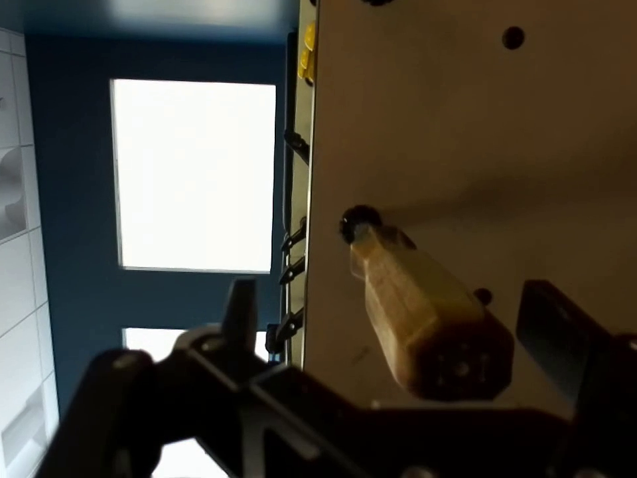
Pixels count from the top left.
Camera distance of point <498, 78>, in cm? ~30.2 cm
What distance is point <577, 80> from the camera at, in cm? ~30.5 cm
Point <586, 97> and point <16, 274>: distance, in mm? ~4098 mm
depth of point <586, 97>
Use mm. ~308 mm
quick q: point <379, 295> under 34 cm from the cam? yes
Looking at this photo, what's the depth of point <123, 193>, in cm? ~393.8 cm
